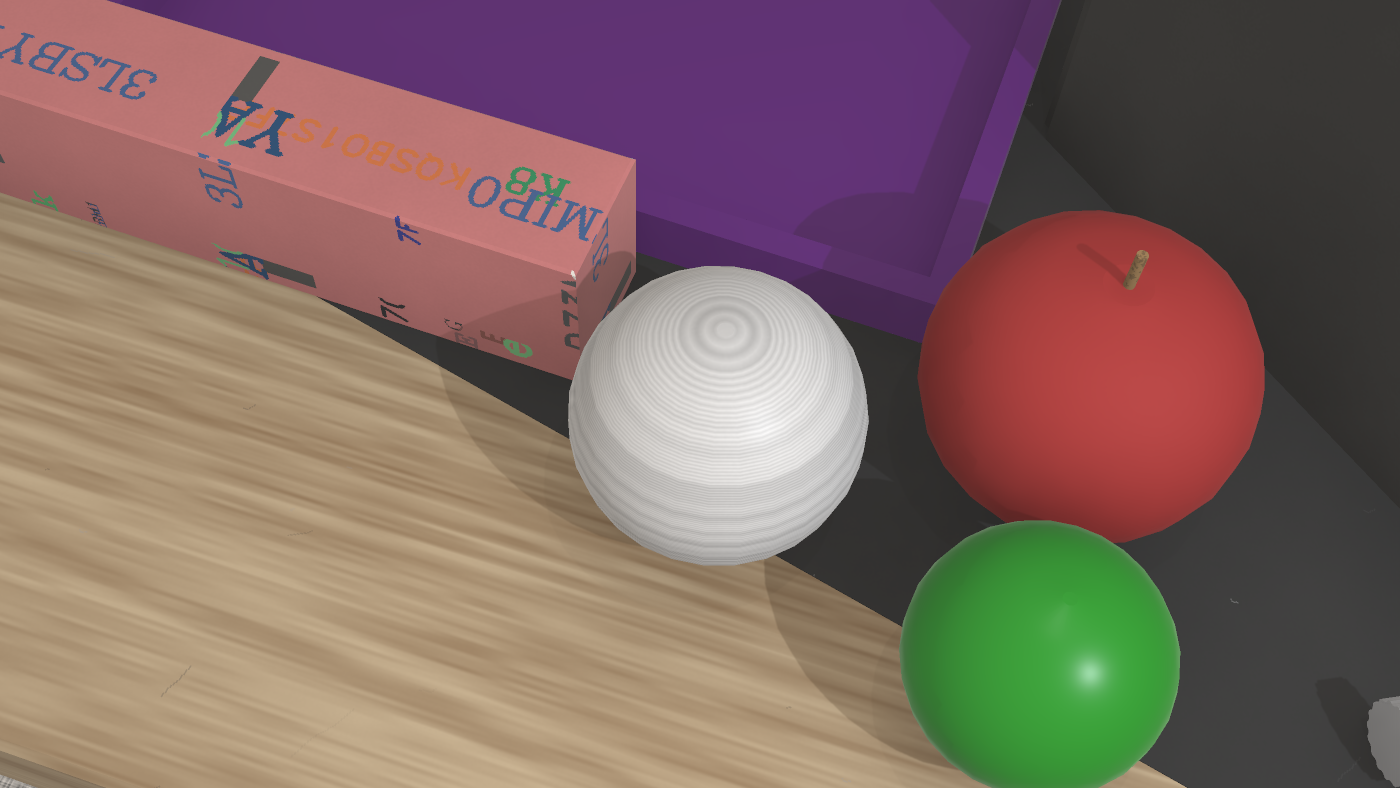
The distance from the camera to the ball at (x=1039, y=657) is 11.3 inches.
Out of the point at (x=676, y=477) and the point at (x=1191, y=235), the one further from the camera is the point at (x=1191, y=235).
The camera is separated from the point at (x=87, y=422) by 14.5 inches.
